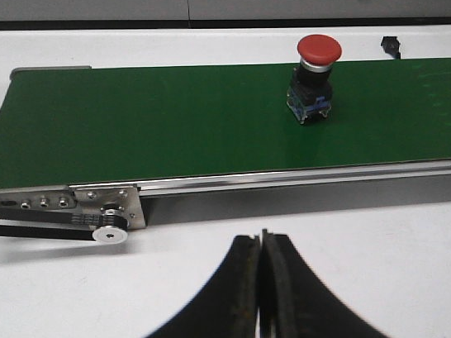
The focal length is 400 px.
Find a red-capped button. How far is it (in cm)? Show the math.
Position in the image: (320, 49)
Endpoints: (297, 49), (341, 49)
Apparent size = 341 − 297 = 44 px
Real size ≈ 3.6 cm
Distance = focal length × real size / apparent size = 400 × 3.6 / 44 = 32.7 cm
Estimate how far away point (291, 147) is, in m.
0.370
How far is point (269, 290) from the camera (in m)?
0.103
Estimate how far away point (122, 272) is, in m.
0.360
